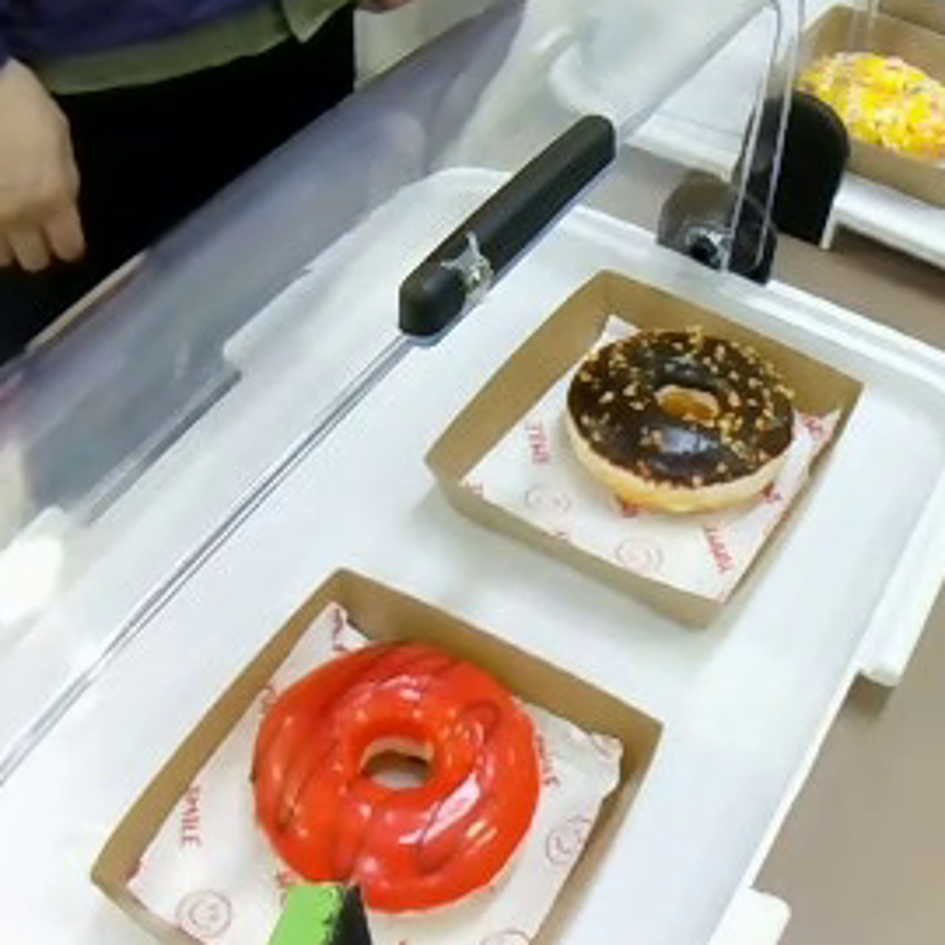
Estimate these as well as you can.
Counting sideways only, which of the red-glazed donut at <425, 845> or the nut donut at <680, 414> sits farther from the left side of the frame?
the nut donut

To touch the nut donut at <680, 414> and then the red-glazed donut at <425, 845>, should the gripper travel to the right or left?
left

